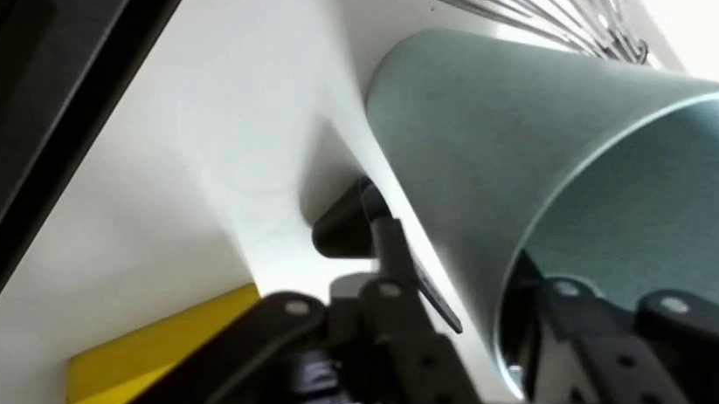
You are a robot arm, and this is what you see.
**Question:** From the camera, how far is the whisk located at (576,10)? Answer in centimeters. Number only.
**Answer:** 24.9

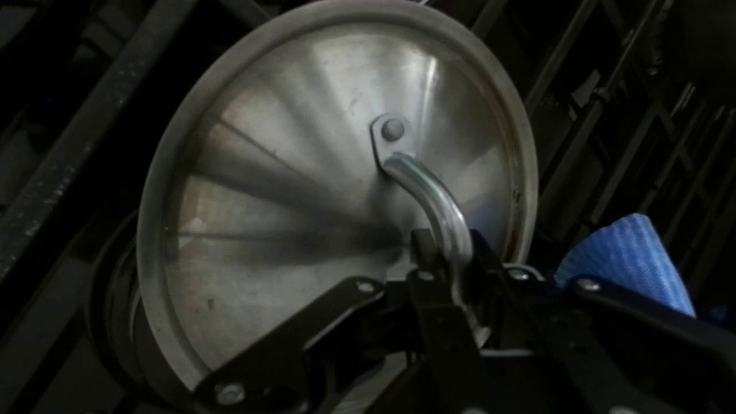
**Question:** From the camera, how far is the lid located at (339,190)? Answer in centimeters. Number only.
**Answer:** 16.3

